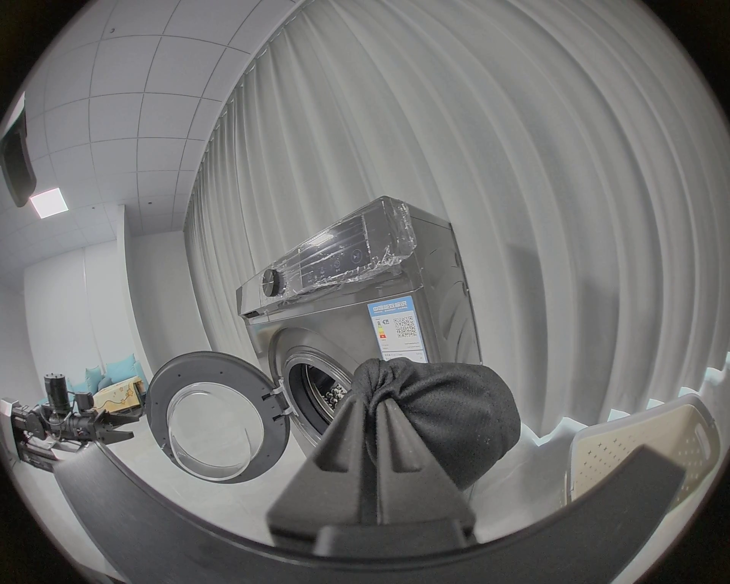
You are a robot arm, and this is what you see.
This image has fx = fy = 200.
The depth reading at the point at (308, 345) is 40.6cm.
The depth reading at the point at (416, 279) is 24.3cm.
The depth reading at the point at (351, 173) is 79.9cm.
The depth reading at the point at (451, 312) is 34.2cm.
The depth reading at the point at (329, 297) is 31.5cm.
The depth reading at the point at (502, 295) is 54.5cm.
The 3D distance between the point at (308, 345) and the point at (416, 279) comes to 28.0cm.
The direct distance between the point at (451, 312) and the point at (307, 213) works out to 83.6cm.
